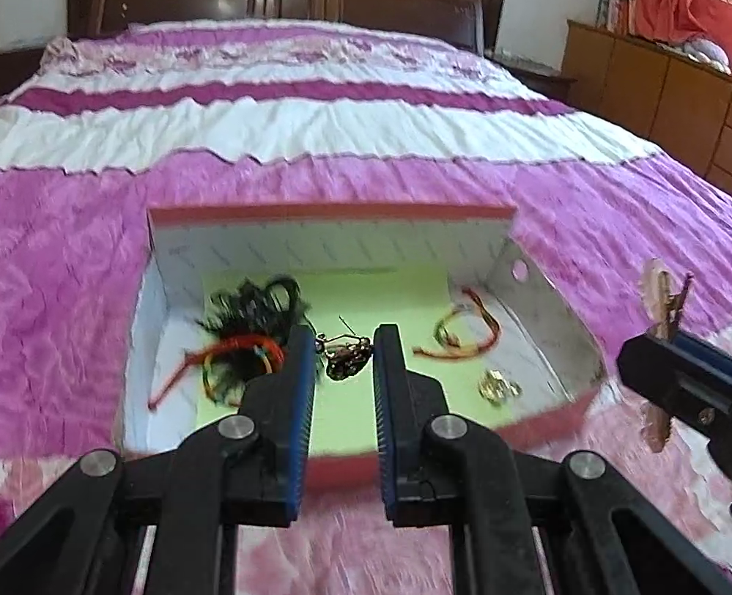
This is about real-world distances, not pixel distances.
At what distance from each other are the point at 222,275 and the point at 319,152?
12.65 inches

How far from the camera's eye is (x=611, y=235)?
485 millimetres

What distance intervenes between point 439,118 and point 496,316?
56.2cm

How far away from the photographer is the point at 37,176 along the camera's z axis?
16.93 inches

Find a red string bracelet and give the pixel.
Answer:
(462,331)

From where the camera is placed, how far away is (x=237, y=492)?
70 millimetres

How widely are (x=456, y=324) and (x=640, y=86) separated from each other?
1.953 m

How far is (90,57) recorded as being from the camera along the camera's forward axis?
0.975m

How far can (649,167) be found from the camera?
751 millimetres

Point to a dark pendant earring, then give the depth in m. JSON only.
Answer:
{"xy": [345, 361], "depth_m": 0.128}

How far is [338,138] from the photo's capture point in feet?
2.057

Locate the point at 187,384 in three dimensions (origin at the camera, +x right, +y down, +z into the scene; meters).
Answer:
(-0.110, 0.057, 0.263)

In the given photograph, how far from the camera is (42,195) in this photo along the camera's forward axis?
0.403 m

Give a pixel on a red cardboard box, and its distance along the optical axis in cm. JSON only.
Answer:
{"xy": [339, 468], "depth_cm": 20.3}

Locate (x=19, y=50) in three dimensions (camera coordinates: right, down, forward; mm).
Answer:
(-1314, -881, 1126)

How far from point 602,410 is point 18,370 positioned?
0.398 meters

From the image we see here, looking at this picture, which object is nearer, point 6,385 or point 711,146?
point 6,385

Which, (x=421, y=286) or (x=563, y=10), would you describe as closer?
(x=421, y=286)

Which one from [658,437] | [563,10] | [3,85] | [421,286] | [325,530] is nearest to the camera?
[658,437]

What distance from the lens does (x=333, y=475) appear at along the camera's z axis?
0.686 ft
